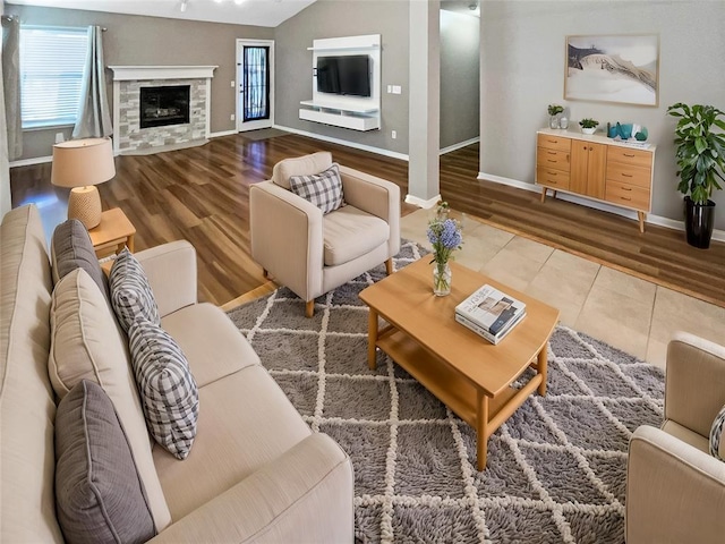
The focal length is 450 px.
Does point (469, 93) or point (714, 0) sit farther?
point (469, 93)

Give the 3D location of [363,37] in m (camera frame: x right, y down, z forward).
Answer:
(0.01, -3.61, 6.89)

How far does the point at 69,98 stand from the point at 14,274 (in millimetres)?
6783

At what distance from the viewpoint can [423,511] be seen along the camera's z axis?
5.47 ft

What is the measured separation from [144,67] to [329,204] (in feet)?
19.2

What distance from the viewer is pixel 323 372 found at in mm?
2406

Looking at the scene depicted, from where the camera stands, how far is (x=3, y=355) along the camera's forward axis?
40.1 inches

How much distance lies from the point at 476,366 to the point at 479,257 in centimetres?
203

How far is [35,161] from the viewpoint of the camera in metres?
6.55

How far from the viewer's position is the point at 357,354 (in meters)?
2.55

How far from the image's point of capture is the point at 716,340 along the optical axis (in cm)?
266

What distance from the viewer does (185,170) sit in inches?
247

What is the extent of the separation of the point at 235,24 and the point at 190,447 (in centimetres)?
876

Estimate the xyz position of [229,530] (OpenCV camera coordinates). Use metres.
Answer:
(-0.29, 0.56, 0.97)

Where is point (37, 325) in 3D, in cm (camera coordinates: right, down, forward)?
(-90, 15, 124)

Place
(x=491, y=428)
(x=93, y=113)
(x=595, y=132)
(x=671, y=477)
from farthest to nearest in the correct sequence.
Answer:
(x=93, y=113)
(x=595, y=132)
(x=491, y=428)
(x=671, y=477)

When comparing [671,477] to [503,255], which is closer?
[671,477]

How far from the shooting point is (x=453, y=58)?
706 cm

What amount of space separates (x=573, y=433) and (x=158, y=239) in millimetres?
3621

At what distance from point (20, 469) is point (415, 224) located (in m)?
3.89

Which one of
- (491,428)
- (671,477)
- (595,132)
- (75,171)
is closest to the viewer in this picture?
(671,477)

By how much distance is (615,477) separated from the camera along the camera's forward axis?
1789 mm

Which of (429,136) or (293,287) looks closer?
(293,287)
